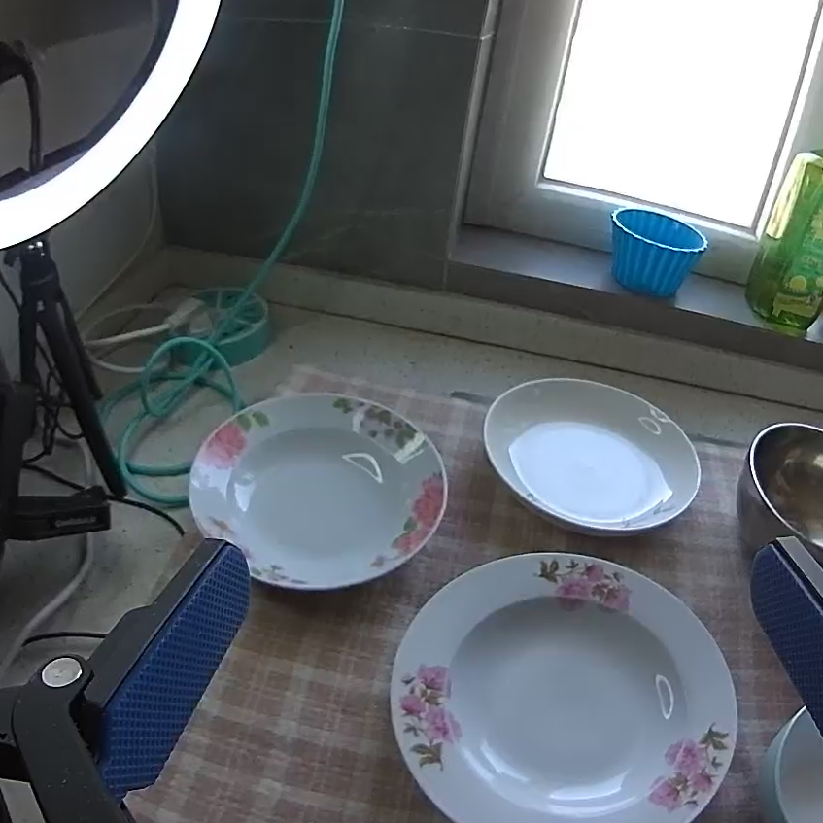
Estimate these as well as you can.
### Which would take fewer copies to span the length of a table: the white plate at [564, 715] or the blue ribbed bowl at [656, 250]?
the white plate

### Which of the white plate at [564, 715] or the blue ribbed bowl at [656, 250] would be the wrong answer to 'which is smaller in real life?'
the white plate

